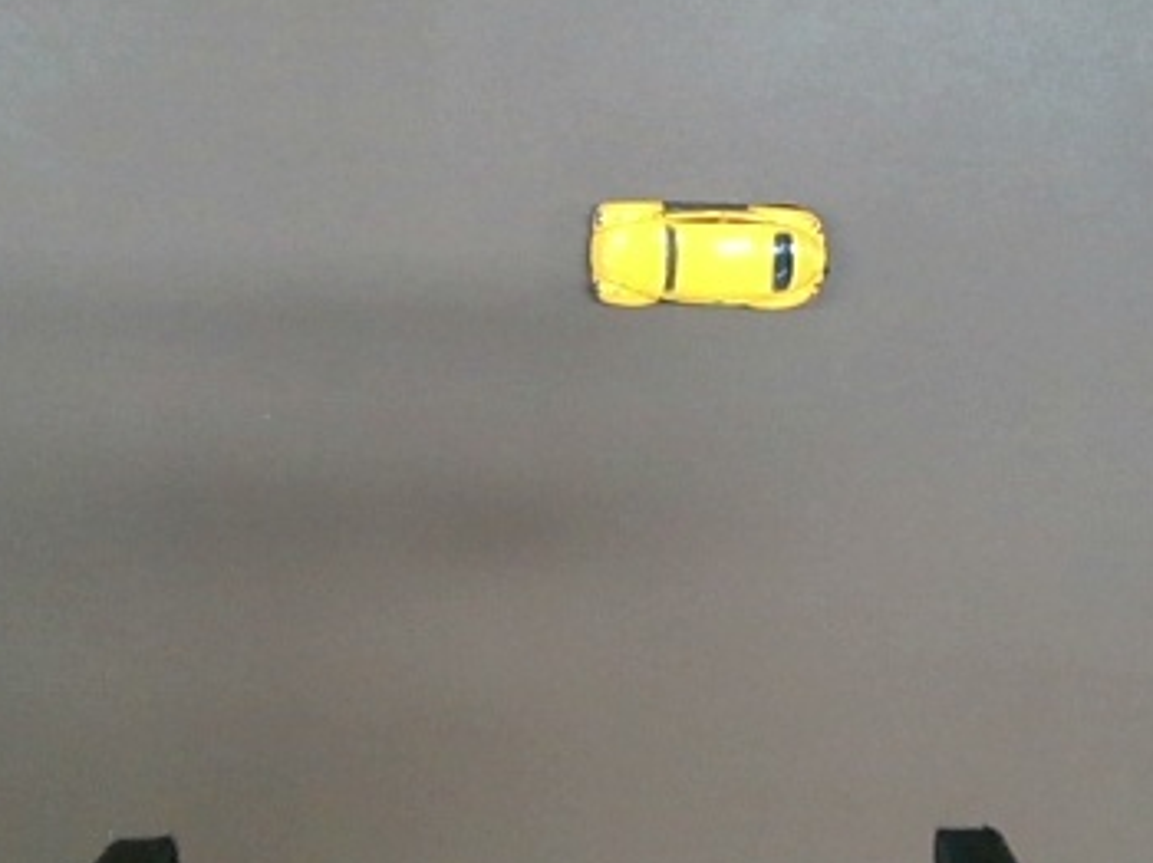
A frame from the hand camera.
For the yellow beetle car, the width is 4.5 cm.
Tip to tip, the yellow beetle car measures about 10.3 cm.
